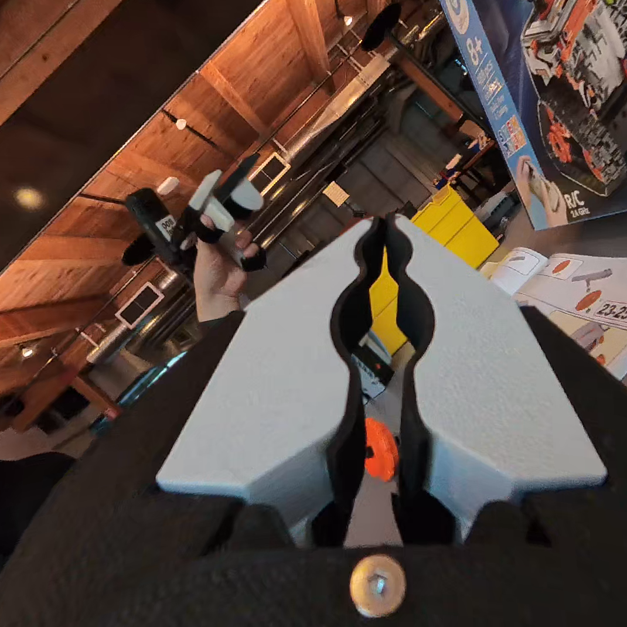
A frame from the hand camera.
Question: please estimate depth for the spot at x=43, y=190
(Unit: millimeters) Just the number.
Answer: 3230

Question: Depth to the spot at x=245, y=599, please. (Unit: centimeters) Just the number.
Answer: 5.5

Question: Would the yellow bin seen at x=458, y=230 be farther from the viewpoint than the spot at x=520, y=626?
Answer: yes

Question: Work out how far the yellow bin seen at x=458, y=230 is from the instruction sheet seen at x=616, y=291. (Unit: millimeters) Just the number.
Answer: 348

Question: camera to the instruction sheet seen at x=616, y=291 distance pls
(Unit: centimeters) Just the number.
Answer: 22.6

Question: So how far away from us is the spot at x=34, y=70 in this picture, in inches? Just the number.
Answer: 119.8

